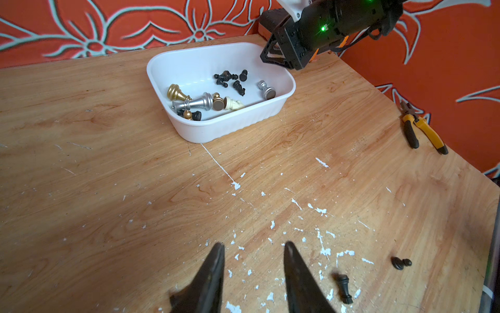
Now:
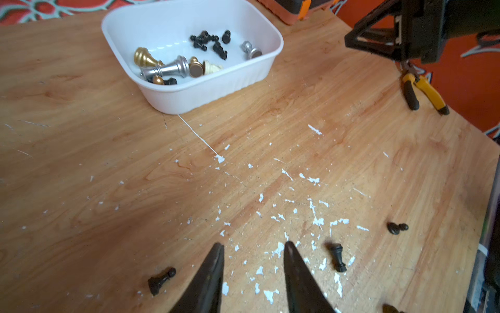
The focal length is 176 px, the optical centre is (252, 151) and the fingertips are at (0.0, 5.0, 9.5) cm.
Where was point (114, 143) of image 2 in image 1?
[145, 166]
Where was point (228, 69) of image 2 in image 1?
[247, 108]
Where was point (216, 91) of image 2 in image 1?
[235, 125]
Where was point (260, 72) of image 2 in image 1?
[273, 109]
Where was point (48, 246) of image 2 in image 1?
[84, 258]
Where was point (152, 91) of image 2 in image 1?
[182, 124]
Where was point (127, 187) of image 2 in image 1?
[154, 208]
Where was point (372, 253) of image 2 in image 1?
[377, 287]
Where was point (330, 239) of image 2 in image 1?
[337, 270]
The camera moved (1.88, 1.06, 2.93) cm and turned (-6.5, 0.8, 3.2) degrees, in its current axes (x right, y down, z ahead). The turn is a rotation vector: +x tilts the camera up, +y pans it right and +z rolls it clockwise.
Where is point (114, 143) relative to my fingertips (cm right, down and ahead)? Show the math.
Match in image 1: (145, 166)
Lens distortion: small
With the camera's turn undone = (145, 166) rotated by (6.5, -0.8, -3.2) degrees = (143, 152)
Parallax in x = 143 − 114 = 29 px
Pixels from centre = 143 − 252 = -109 px
Depth = (focal length × move right − pixels from centre × move ahead) / parallax = (176 × 1.88 − (-109) × 2.93) / 29 = (330.88 − (-319.37)) / 29 = 650.25 / 29 = 22.4 cm
Right of the camera ≈ -17.7 cm
Down from the camera ≈ -0.9 cm
Offset = (right, down, depth) − fingertips = (-17.7, -0.9, 22.4) − (0.0, 5.0, 9.5) = (-17.7, -5.9, 12.9) cm
Between the fingers? no
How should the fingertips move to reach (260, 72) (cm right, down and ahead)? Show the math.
Match in image 1: (273, 109)
Lens distortion: small, but non-square pixels can throw off triangulation
Depth by eye ≈ 29.7 cm
Right of the camera ≈ 1.2 cm
Down from the camera ≈ -12.5 cm
Offset = (right, down, depth) − fingertips = (1.2, -12.5, 29.7) − (0.0, 5.0, 9.5) = (1.2, -17.5, 20.2) cm
Between the fingers? no
